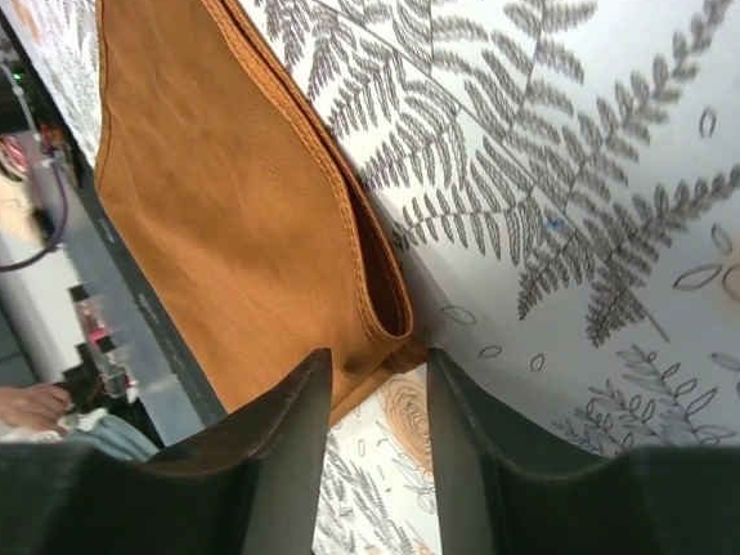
**Question:** Measure the straight-line distance from the napkin at (228,214) to the surface at (645,44). Measure in cm.
**Answer:** 18.4 cm

**Question:** I need the actual distance from the surface at (602,223) to the surface at (241,129), not the on-screen one. Measure in cm.
**Answer:** 14.4 cm

**Question:** I want to know how far the surface at (241,129) is from the camera. Measure in cm.
**Answer:** 19.6 cm

**Question:** Need to know the nearer one: the surface at (524,85) or the napkin at (228,214).
**Answer:** the surface at (524,85)

**Question:** Which would the camera see as farther away: the surface at (395,553) or the surface at (586,68)?
**Answer:** the surface at (395,553)

**Question:** Give me the direct distance from the surface at (395,553) to the surface at (524,85). Measure in cm.
**Answer:** 22.4 cm

